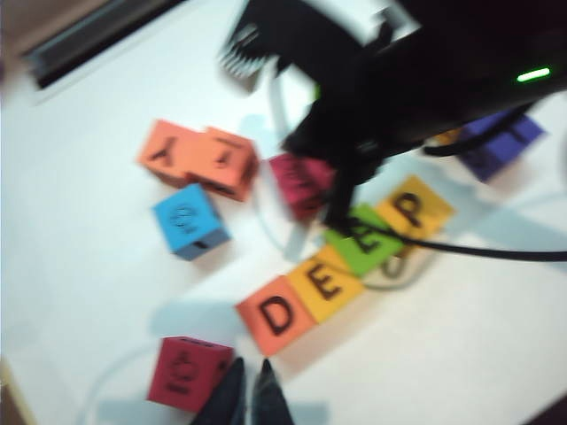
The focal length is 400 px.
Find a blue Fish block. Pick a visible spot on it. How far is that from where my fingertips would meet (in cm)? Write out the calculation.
Where the fingertips would meet: at (251, 374), depth ≈ 9.5 cm
Blue Fish block: at (191, 225), depth ≈ 36.7 cm
Ahead = object depth - fingertip depth = 36.7 - 9.5 = 27.2 cm
Right of the fingertips ≈ -8.1 cm
Down from the fingertips ≈ -2.7 cm
Distance = √(ahead² + right² + down²) = √(27.2² + (-8.1)² + (-2.7)²) = 28.5 cm
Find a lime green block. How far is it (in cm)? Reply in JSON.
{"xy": [365, 254], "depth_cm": 34.3}
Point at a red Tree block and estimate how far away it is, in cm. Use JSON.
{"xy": [191, 365], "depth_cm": 33.4}
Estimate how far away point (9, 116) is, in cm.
48.1
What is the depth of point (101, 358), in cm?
39.4
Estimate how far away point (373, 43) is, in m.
0.236
